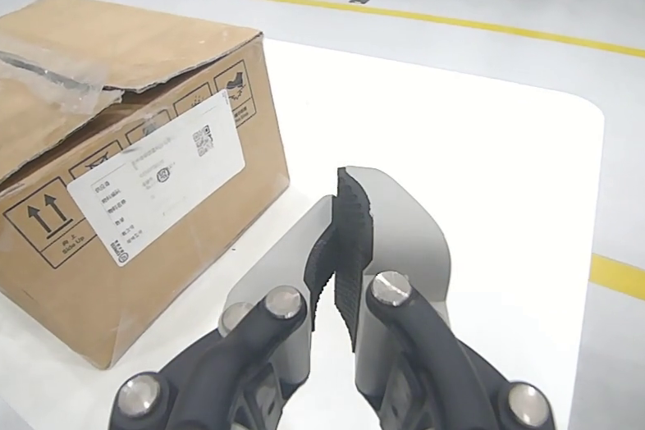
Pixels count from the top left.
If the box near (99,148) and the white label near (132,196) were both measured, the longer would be the box.
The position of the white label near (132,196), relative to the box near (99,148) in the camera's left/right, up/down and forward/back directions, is 0.00 metres to the right, 0.03 metres down and 0.03 metres forward.
